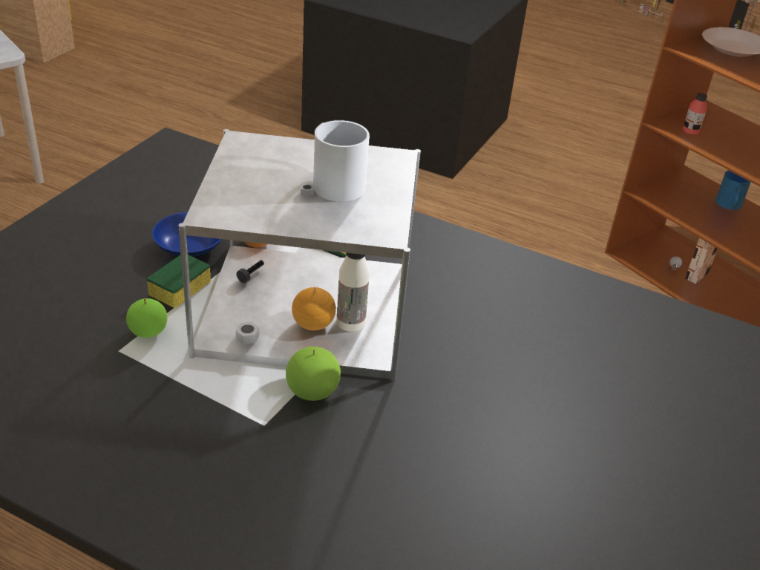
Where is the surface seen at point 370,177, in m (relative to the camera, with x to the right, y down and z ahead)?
(-0.014, -0.164, 1.383)

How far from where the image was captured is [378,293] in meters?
1.529

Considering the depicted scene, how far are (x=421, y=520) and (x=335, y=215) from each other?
0.439m

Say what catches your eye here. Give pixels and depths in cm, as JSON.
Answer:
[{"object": "nut", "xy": [306, 189], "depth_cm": 132.4}, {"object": "bolt", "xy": [246, 273], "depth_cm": 151.3}]

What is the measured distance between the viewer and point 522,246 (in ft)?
9.878

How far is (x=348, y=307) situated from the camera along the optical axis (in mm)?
1417

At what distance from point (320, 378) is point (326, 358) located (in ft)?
0.107

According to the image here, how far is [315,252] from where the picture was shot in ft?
5.370

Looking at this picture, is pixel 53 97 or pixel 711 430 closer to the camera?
pixel 711 430

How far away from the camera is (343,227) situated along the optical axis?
1271 mm

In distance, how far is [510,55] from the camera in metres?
3.464

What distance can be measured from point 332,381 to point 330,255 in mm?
378

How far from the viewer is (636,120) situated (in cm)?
380.9

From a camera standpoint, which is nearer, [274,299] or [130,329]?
[130,329]

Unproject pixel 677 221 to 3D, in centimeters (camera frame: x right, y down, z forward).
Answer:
(90.5, -19.3, 273.9)

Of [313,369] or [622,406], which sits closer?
[313,369]

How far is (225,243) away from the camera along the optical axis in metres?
1.641

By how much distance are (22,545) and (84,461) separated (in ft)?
2.942
